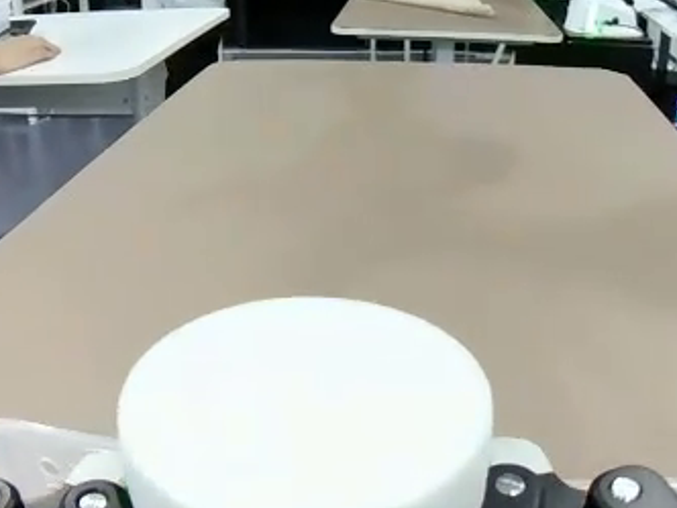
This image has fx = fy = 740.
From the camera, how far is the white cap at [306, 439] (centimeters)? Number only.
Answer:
9.6
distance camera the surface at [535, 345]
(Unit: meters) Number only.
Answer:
0.407
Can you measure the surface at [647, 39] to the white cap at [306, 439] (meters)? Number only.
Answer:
1.962
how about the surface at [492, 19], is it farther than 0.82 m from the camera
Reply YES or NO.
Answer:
YES
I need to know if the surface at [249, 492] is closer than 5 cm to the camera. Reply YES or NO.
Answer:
NO
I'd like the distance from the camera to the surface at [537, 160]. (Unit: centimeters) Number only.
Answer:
66.5
